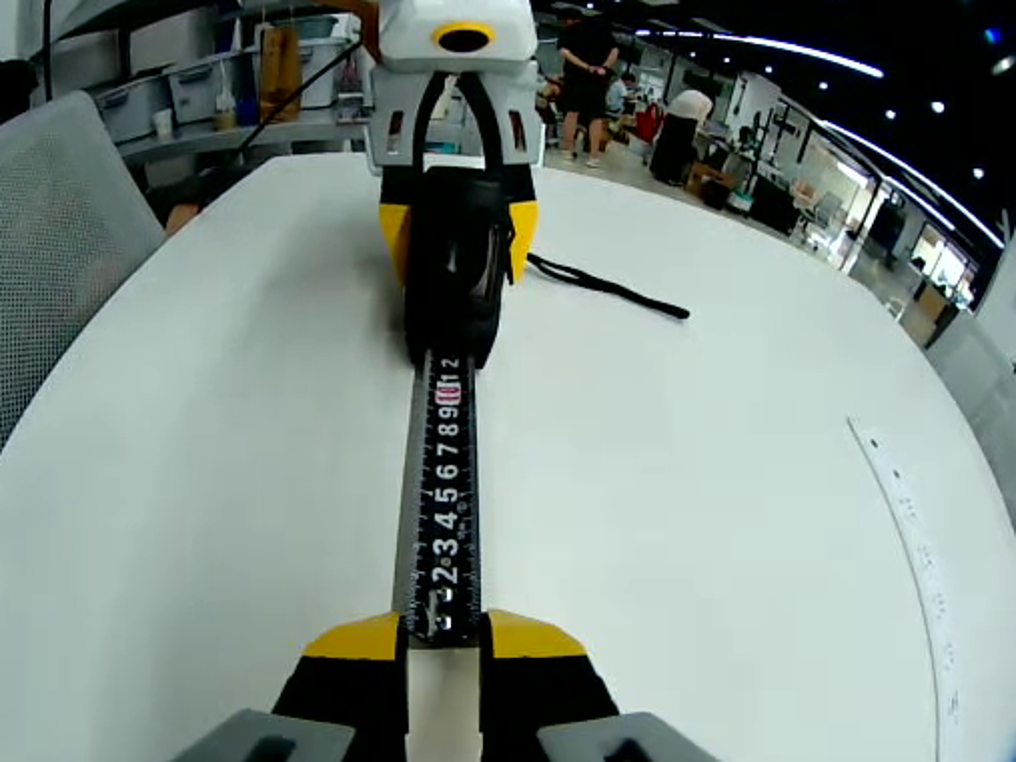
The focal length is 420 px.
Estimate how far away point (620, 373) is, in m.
0.224
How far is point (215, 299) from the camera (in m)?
0.240
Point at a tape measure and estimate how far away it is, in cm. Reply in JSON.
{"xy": [445, 590], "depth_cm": 12.9}
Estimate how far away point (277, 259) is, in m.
0.276
